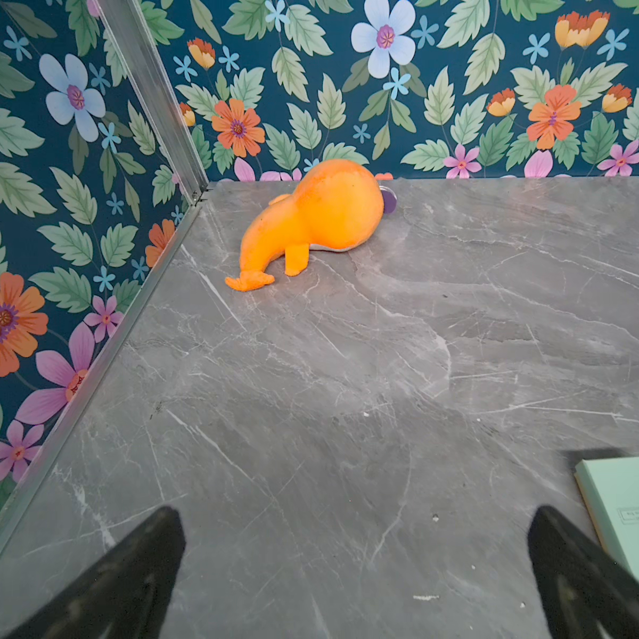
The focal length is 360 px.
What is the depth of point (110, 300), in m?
0.502
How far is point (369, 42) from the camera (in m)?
0.483
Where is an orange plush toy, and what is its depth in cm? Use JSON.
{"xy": [330, 214], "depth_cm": 43.7}
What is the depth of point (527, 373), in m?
0.364
